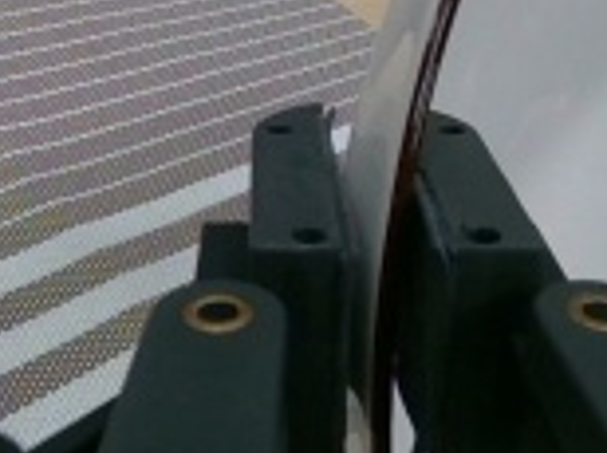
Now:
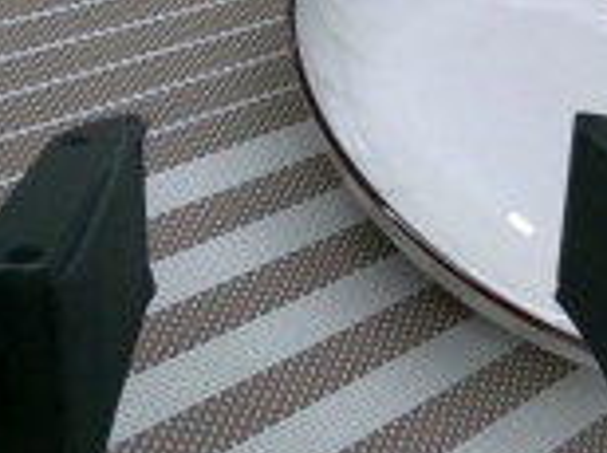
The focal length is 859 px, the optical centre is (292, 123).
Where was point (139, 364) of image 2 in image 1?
out of view
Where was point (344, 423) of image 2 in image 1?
out of view
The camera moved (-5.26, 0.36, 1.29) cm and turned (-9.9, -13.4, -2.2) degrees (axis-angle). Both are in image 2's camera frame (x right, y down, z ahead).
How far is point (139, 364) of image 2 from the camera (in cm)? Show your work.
In image 1: out of view, so can't triangulate
Depth ≈ 18.5 cm
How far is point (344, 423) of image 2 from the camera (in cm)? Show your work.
In image 1: out of view, so can't triangulate
Depth ≈ 18.6 cm
